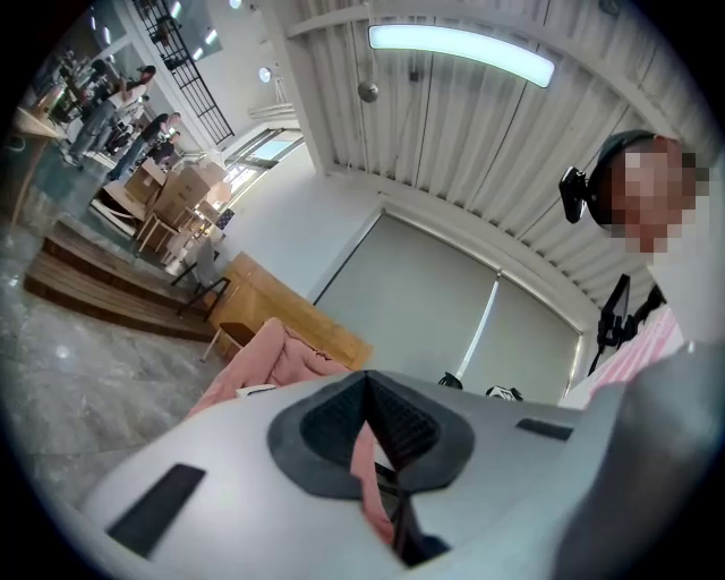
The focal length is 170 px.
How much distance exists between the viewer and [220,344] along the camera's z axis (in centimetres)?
118.9

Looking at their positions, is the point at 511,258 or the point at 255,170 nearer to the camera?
the point at 511,258

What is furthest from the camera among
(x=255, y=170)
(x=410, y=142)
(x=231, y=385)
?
(x=255, y=170)

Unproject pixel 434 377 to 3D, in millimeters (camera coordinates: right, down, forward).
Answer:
(607, 781, 1326)

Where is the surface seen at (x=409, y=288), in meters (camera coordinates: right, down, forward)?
(0.433, 0.000, 1.613)

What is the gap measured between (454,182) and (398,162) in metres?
0.623

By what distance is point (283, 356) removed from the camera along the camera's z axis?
588 mm

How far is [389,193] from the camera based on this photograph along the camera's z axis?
1796 millimetres

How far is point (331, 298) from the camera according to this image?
1.640 m

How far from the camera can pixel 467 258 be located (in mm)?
1687

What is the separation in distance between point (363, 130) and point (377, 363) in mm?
2257

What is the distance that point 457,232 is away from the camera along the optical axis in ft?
5.278

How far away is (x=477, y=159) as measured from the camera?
3.466ft

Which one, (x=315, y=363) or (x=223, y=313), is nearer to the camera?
(x=315, y=363)

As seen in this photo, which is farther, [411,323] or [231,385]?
[411,323]

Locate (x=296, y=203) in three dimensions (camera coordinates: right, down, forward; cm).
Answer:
(-83.5, -104.0, 188.0)

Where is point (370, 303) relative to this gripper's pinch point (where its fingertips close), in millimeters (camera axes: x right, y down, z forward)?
(52, 86, 1483)

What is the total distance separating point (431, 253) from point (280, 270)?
1558mm

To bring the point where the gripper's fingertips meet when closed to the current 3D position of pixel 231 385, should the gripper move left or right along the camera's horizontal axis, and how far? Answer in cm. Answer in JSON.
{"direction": "left", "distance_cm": 37.9}

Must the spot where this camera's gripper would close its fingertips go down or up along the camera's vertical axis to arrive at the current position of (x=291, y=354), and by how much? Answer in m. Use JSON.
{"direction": "down", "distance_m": 0.199}

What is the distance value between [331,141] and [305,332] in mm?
2177

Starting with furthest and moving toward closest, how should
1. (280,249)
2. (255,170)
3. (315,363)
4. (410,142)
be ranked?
(255,170)
(280,249)
(410,142)
(315,363)

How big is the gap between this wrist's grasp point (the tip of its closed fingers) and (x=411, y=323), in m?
1.475

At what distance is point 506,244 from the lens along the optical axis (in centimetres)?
146.0

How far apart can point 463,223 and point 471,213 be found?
0.152m

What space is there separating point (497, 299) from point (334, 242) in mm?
1774

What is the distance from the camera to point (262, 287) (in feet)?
4.822
